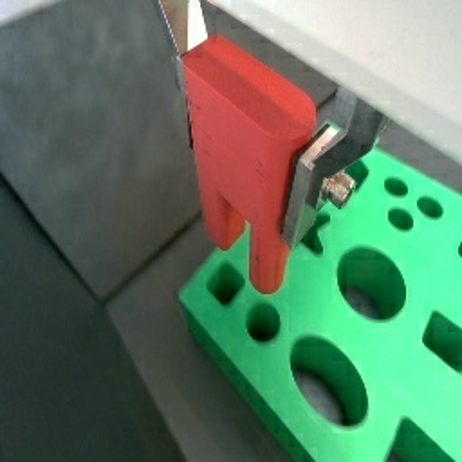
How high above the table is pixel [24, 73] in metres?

0.137

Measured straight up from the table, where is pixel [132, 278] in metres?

0.000

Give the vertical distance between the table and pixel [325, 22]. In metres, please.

0.222

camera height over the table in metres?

0.251

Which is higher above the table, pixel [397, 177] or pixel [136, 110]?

pixel [136, 110]

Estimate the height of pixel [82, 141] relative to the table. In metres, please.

0.091

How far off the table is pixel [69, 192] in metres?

0.071

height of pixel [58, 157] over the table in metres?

0.091

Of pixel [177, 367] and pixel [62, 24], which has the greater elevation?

pixel [62, 24]

